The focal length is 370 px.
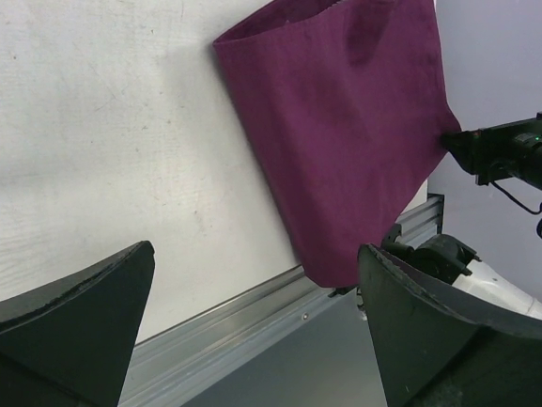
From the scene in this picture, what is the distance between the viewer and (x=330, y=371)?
0.584 meters

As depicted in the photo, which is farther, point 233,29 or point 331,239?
point 331,239

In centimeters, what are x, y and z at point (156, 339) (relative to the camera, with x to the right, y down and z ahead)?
(-10.7, 12.7, 34.2)

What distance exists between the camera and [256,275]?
0.429 meters

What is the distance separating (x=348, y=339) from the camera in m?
0.612

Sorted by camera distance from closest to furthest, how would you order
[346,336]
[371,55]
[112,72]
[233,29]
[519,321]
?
[519,321] < [112,72] < [233,29] < [371,55] < [346,336]

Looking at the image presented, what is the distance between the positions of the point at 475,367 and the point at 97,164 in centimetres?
28.2

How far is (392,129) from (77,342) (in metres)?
0.493

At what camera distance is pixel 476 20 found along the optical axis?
0.700m

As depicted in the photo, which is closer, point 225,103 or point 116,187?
point 116,187

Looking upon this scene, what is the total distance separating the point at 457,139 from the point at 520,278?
412mm

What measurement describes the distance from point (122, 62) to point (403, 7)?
380mm

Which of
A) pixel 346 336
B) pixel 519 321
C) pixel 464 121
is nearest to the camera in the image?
pixel 519 321

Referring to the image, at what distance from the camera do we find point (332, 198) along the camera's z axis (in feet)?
1.281

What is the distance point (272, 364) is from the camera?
476mm

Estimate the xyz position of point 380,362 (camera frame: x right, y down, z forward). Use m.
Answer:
(0.036, 0.052, 0.120)

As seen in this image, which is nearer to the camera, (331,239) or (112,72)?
(112,72)

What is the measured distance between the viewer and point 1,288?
0.812 ft

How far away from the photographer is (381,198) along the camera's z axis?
483mm

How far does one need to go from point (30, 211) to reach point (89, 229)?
44mm

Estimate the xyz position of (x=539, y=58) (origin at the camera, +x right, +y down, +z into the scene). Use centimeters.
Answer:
(47.4, -25.5, 64.7)

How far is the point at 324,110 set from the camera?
37.2cm

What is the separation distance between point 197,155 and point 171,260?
0.332 feet
